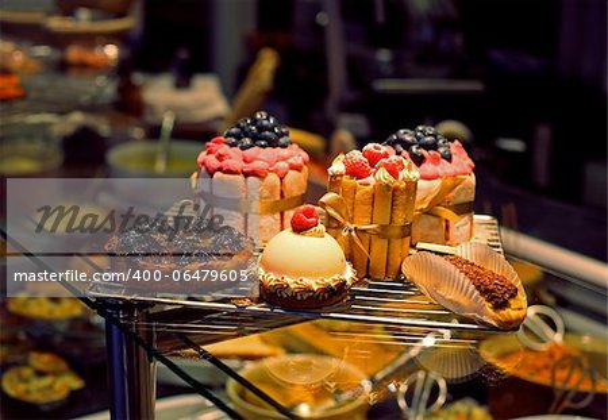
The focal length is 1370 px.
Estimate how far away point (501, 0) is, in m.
2.048
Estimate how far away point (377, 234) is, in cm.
105.5
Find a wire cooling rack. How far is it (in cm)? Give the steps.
Location: (354, 308)
Edge pixels: (91, 296), (500, 251)
Size in the image = √((500 − 91)² + (296 − 251)²) = 411 px
Actual size ≈ 30.2 cm
Depth = focal length × actual size ÷ size in the image = 1370 × 30.2 ÷ 411 = 100.7 cm
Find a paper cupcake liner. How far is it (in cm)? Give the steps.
Location: (462, 288)
Edge pixels: (404, 261), (524, 308)
Size in the image = √((524 − 404)² + (308 − 261)²) = 129 px
Actual size ≈ 9.4 cm
Depth = focal length × actual size ÷ size in the image = 1370 × 9.4 ÷ 129 = 99.8 cm
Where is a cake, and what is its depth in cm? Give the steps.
Location: (180, 257)
Edge pixels: (110, 258), (251, 255)
Size in the image = √((251 − 110)² + (258 − 255)²) = 141 px
Actual size ≈ 10.6 cm
Depth = focal length × actual size ÷ size in the image = 1370 × 10.6 ÷ 141 = 103.0 cm
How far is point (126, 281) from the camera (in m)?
1.013
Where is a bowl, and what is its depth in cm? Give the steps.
Location: (146, 158)
Edge pixels: (106, 161), (199, 153)
Size in the image = √((199 − 106)² + (161 − 153)²) = 93 px
Actual size ≈ 12.3 cm
Depth = focal length × actual size ÷ size in the image = 1370 × 12.3 ÷ 93 = 181.2 cm
